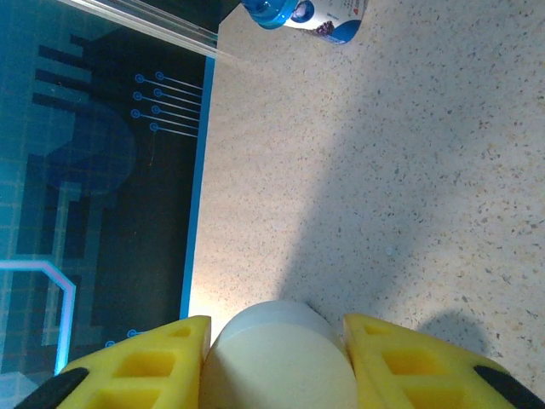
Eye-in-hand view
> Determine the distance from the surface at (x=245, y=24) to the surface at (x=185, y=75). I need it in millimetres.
211 mm
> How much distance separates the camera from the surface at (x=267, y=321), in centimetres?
8.0 cm
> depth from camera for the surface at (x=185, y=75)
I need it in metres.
0.737 m
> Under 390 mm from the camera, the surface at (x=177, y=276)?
Nope
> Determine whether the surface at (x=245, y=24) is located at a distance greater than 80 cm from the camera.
Nope
